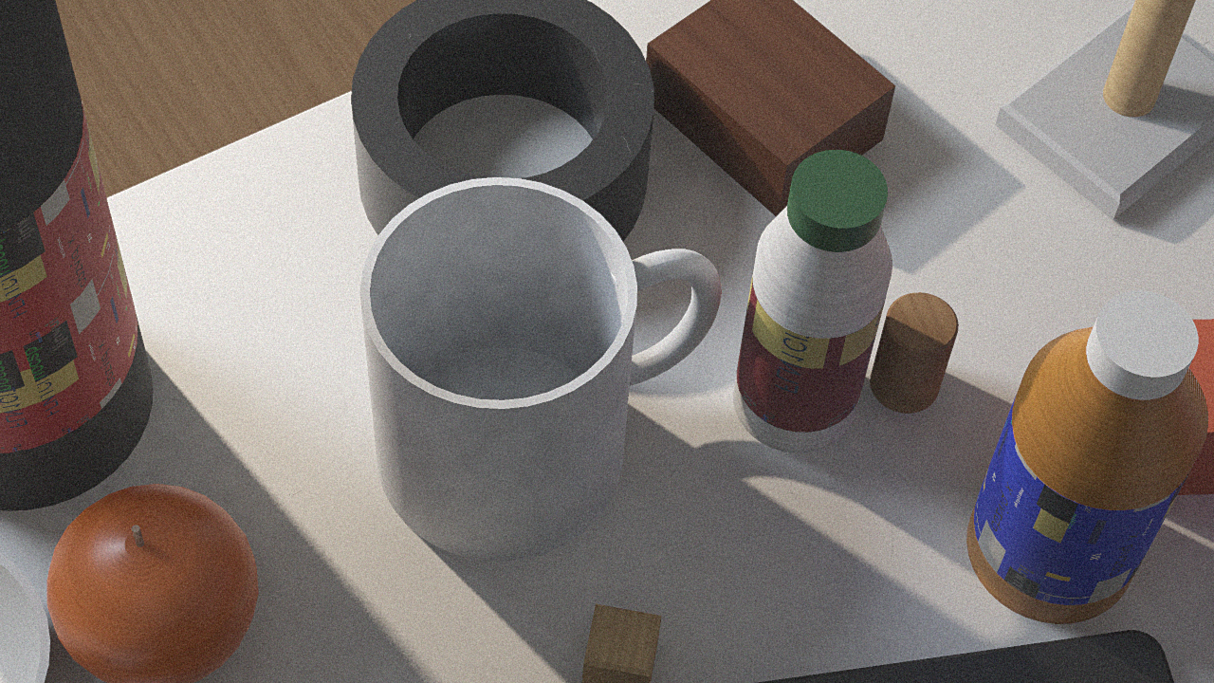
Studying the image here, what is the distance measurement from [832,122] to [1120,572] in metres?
0.201

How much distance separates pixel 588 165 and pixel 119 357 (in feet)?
0.580

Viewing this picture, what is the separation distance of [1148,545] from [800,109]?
0.689 feet

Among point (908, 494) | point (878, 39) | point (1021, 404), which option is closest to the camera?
point (1021, 404)

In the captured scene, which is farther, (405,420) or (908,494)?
(908,494)

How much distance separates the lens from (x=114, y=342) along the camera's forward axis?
73.0 cm

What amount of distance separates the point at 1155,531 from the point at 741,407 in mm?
151

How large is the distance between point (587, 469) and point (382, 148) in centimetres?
14.6

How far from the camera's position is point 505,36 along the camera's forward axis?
84.0cm

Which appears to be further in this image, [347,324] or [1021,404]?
[347,324]

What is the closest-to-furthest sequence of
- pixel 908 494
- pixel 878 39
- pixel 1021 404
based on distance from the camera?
pixel 1021 404 < pixel 908 494 < pixel 878 39

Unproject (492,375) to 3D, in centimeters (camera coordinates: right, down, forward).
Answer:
(-4.1, 1.2, 79.8)

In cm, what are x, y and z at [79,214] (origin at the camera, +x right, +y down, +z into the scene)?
(-15.8, -3.8, 66.9)

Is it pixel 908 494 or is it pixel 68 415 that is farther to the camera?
pixel 908 494

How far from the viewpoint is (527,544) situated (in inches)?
29.74

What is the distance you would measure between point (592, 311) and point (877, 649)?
14.8 cm

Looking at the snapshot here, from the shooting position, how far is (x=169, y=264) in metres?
0.822

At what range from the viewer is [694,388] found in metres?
0.802

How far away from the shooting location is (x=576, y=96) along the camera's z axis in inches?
33.57

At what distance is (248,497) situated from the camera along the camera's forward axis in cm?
77.2

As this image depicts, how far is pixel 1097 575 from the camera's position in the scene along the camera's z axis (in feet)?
2.387

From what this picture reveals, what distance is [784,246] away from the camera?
70.9 cm

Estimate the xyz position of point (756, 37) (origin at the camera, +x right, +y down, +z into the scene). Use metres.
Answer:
(0.056, -0.115, 0.847)
